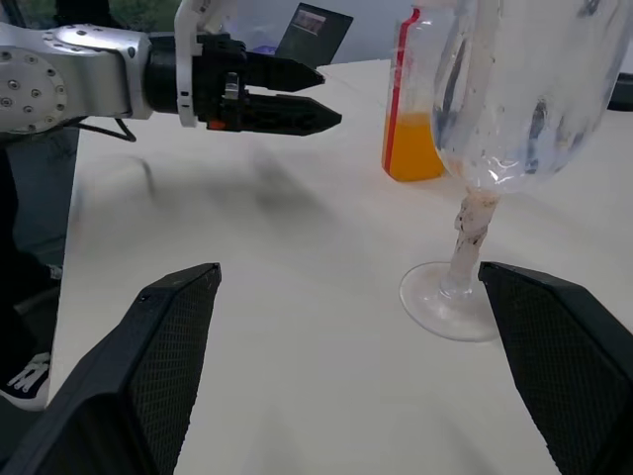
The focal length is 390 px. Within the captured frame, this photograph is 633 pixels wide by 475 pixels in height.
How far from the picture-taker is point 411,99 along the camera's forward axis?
1.061 ft

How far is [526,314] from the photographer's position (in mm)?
82

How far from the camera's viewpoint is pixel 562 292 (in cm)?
7.4

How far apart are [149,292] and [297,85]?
11.14 inches

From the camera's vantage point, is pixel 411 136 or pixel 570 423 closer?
pixel 570 423

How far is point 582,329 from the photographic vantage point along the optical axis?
6.6 cm

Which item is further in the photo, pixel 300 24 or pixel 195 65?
pixel 300 24

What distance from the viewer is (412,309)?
23.8 centimetres

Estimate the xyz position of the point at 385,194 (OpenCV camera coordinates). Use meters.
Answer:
(0.065, -0.041, 0.349)

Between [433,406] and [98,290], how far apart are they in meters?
0.220

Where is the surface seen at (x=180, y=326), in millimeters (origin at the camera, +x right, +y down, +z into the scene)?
(-25, 16, 74)

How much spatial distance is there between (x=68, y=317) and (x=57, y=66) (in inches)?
6.47

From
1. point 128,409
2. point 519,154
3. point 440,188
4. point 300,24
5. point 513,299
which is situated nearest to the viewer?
point 128,409

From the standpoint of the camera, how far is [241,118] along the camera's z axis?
28.7 cm

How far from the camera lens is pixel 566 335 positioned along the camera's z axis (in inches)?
2.75

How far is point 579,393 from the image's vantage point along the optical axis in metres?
0.067

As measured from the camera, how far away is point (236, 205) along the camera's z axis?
0.336 metres

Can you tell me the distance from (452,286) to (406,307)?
1.23 inches

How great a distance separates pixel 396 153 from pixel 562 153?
0.201m

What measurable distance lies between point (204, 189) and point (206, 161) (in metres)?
0.059

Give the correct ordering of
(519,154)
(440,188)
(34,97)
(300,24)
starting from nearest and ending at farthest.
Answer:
(519,154) → (34,97) → (440,188) → (300,24)

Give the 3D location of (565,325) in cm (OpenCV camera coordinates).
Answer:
(4.6, 1.5, 7.0)

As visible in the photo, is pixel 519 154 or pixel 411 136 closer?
pixel 519 154
